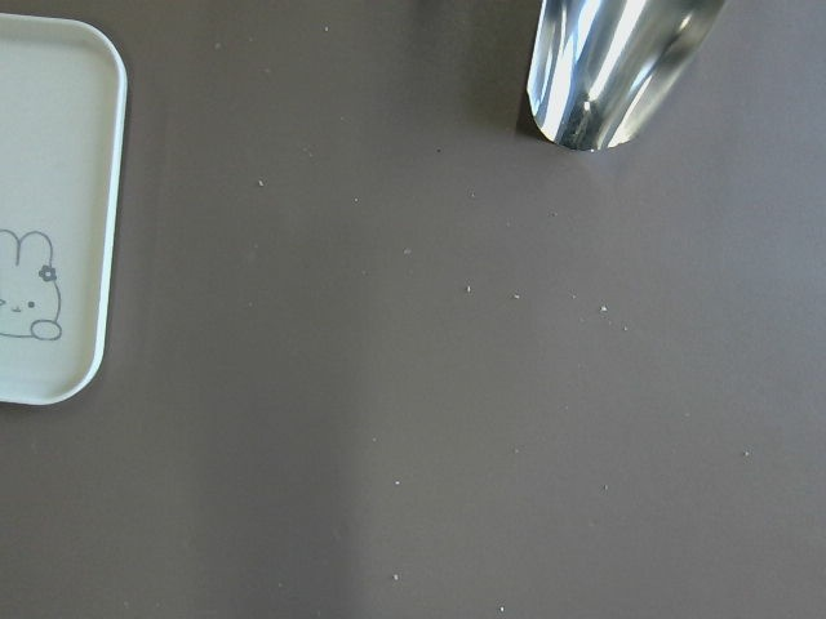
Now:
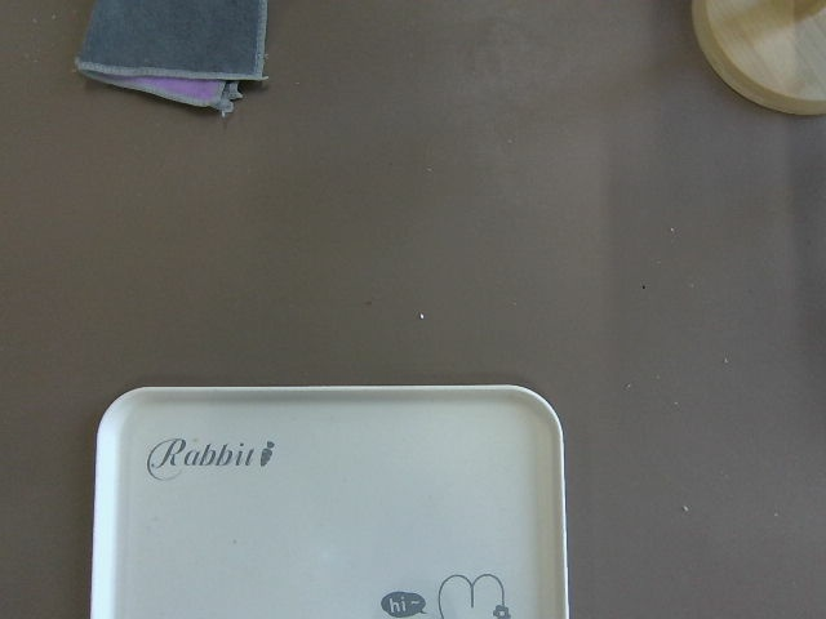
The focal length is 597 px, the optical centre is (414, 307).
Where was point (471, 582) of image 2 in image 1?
[19, 238]
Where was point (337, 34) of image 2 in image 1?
out of view
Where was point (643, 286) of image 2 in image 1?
out of view
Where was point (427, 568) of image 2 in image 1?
out of view
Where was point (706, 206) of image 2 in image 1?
out of view
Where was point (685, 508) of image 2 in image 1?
[261, 183]
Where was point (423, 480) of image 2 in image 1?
out of view
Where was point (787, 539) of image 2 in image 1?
[364, 225]
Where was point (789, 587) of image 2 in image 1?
[358, 274]
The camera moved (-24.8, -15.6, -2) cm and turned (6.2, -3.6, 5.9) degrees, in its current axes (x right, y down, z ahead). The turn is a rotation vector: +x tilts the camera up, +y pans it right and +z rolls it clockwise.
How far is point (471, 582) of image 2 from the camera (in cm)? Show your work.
Same point in image 1: (19, 238)
Lens distortion: small
With the camera's turn undone = (19, 238) rotated by (-6.2, 3.6, -5.9) degrees = (70, 342)
Shift in x = 70 − 471 = -401 px
Pixels from centre = 70 − 414 = -344 px
Depth = (focal length × move right − pixels from centre × move ahead) / shift = (597 × (-24.8) − (-344) × (-2)) / (-401) = (-14805.6 − 688) / (-401) = -15493.6 / (-401) = 38.6 cm
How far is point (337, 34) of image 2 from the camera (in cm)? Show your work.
Same point in image 1: out of view, so can't triangulate
Depth by eye ≈ 43.0 cm
